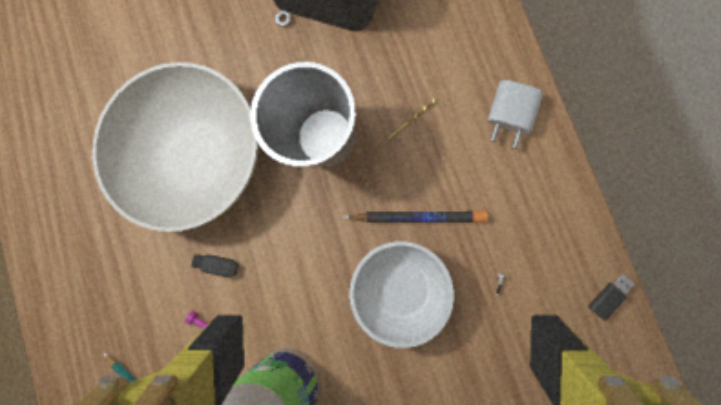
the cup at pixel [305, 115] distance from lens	40.7 centimeters
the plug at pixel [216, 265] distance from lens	40.8 centimeters
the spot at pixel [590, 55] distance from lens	96.4 centimeters
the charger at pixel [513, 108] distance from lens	37.4 centimeters
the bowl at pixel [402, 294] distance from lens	39.4 centimeters
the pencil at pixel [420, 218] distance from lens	39.1 centimeters
